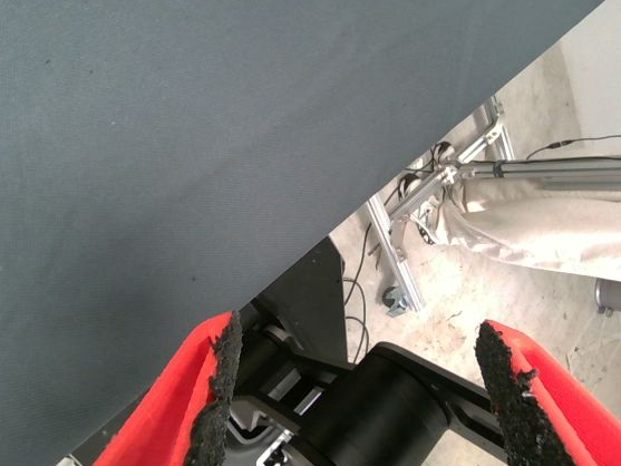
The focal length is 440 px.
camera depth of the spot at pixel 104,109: 6.5 inches
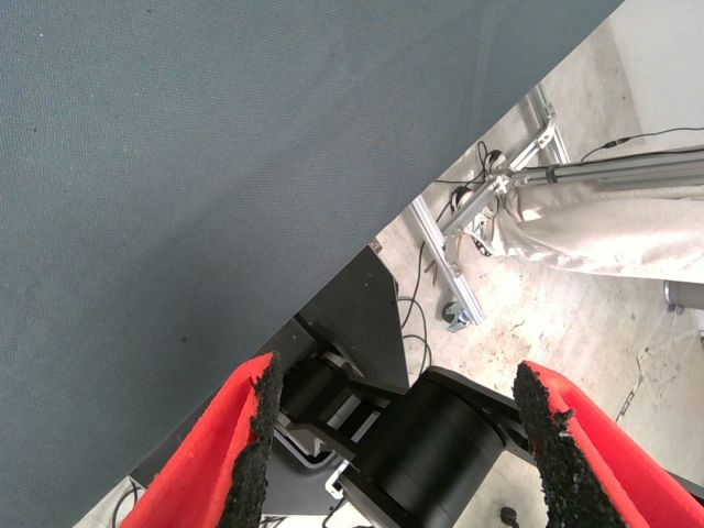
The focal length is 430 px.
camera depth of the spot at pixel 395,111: 8.8 inches
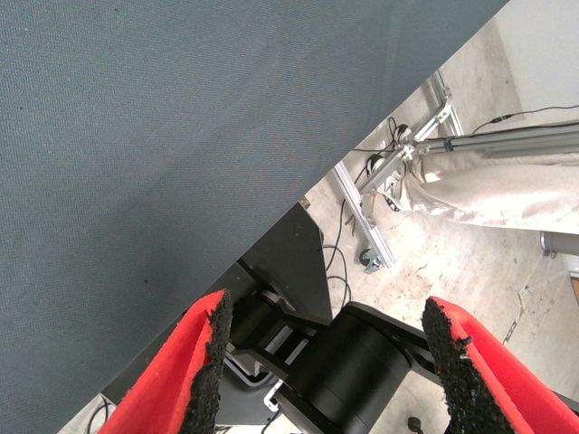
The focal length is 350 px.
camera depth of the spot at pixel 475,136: 49.4 inches
